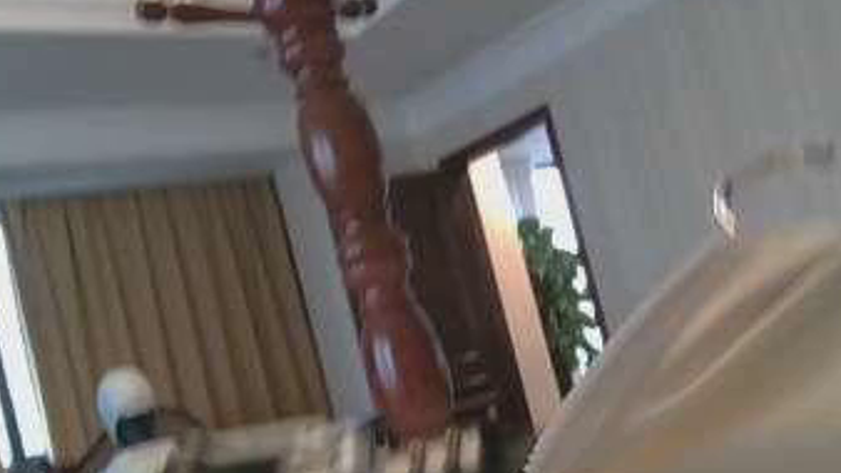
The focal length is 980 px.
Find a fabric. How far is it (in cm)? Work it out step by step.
Location: (172, 282)
Edge pixels: (30, 331), (297, 286)
Size in pixels = sqrt((297 - 30)^2 + (331 - 286)^2) = 271 px
True size: about 148.4 cm
Depth = focal length * true size / size in pixels = 980 * 148.4 / 271 = 536.6 cm
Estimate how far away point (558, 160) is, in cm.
503.5
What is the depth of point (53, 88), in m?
4.187
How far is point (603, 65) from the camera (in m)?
4.696
